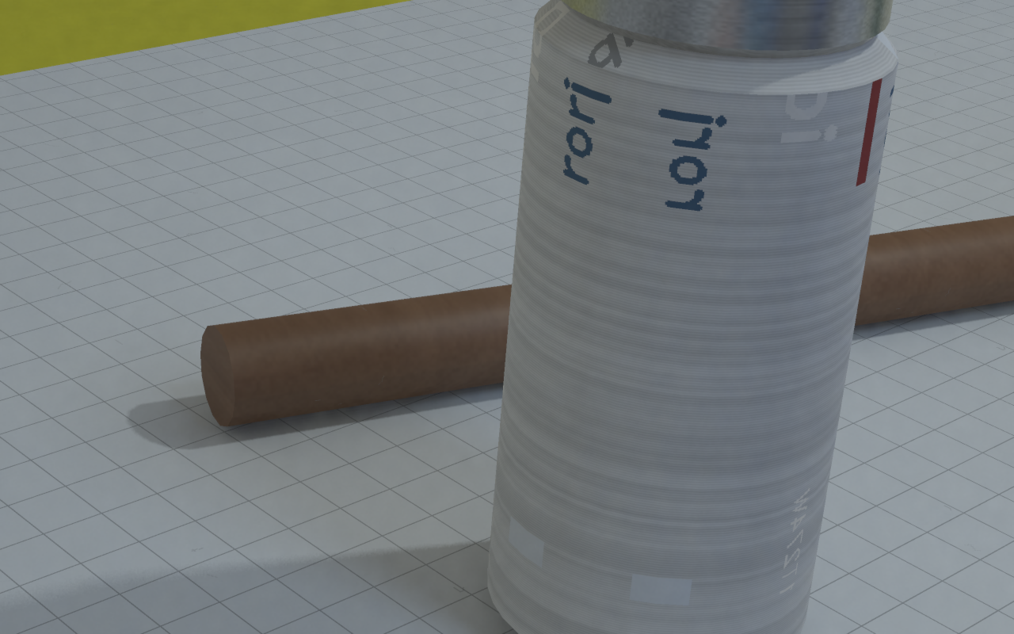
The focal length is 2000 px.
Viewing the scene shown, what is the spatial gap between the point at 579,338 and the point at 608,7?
6.2cm

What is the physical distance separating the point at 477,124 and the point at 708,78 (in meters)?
0.358

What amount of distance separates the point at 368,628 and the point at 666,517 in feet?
0.242

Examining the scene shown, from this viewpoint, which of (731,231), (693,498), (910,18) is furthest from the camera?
(910,18)

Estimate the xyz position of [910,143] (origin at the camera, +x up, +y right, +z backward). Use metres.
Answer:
(0.062, 0.144, -0.713)

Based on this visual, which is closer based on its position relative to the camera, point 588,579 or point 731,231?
point 731,231

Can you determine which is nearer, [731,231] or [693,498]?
[731,231]

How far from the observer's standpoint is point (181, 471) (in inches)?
18.25

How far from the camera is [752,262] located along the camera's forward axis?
355 millimetres

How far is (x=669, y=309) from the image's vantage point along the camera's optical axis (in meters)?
0.358

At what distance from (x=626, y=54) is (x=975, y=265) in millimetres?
247

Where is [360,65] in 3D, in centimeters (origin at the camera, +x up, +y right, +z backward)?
(9.4, -5.5, -74.5)

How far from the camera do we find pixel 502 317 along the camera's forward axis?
1.642ft

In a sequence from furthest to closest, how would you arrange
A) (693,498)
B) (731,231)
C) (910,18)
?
(910,18)
(693,498)
(731,231)

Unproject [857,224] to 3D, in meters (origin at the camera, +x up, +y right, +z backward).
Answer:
(0.017, 0.064, -0.366)

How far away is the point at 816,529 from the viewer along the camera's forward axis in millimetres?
399

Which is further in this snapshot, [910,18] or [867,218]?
[910,18]

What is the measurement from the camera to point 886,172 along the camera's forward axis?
683mm

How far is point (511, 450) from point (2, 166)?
0.953 feet

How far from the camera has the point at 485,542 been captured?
0.446m

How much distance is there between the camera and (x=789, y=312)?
1.188 ft

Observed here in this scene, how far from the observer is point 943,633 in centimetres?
42.6

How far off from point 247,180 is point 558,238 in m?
0.283
